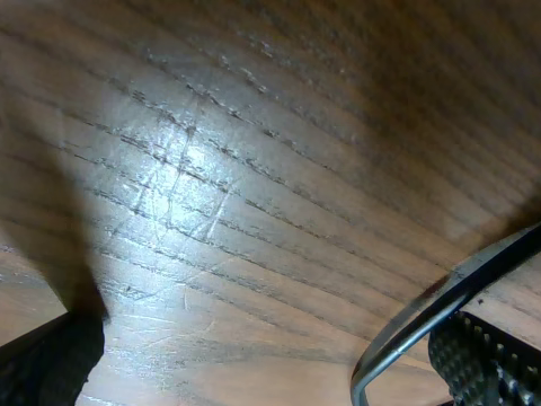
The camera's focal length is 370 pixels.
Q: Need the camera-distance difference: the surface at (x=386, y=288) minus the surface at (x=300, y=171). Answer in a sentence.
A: Depth difference is 0.026 m.
